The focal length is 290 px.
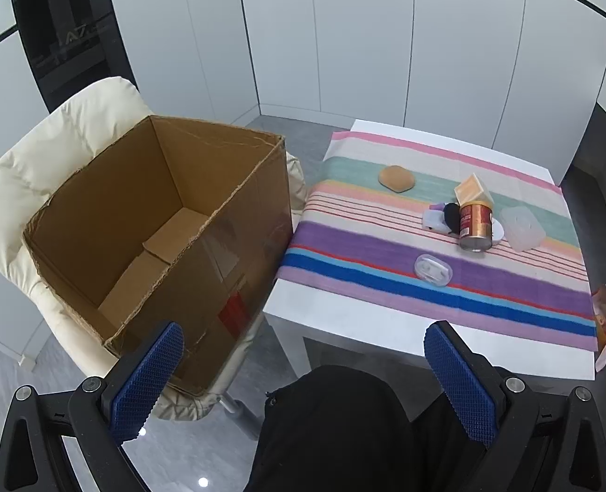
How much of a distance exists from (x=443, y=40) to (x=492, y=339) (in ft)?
3.885

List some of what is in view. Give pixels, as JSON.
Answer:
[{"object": "cream padded chair", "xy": [48, 158]}]

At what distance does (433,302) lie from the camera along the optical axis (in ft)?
1.172

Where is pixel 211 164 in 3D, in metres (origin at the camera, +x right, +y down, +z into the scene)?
(-0.145, -0.129, 0.427)

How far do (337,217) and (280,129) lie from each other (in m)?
1.254

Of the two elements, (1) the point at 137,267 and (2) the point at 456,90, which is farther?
(2) the point at 456,90

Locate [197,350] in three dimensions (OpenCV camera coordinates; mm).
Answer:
(-120, 120, 298)

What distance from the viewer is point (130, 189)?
422mm

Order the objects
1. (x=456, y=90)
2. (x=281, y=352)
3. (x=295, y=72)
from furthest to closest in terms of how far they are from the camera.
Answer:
(x=295, y=72) → (x=456, y=90) → (x=281, y=352)

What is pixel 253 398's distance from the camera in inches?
27.72

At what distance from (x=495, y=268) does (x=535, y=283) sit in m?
0.084

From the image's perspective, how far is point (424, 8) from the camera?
795 millimetres

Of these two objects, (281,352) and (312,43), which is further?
(312,43)

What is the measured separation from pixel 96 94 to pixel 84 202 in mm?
324

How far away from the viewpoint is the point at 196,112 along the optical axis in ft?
4.045

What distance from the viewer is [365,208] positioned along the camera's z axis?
1.555ft

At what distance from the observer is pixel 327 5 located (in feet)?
3.186

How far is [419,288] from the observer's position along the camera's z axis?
1.224 feet
